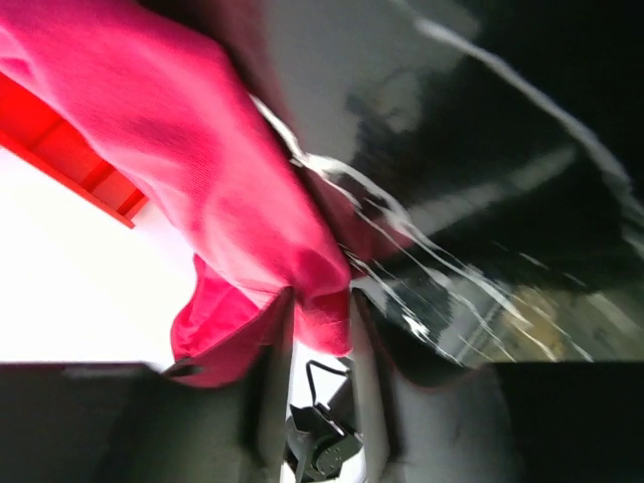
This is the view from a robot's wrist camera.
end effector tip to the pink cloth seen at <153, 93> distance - 9 cm
